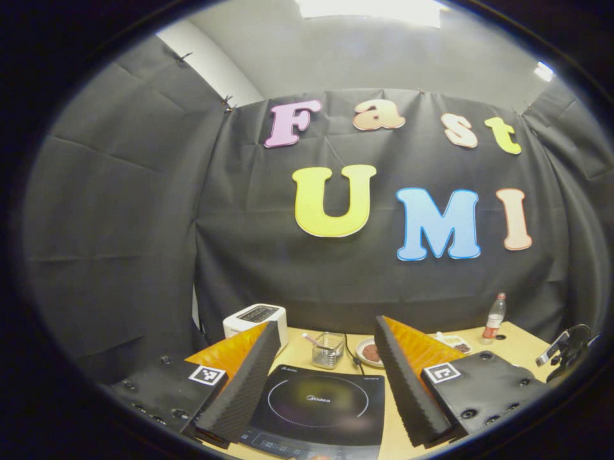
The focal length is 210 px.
Of pixel column 311, row 198 and the toaster at column 254, row 319, nearest the camera position is the toaster at column 254, row 319.
When pixel column 232, row 156 and pixel column 444, row 349 are compared by distance to the camera, the closer is pixel column 444, row 349.
Pixel column 287, row 225 sits 85.2 cm from the camera.
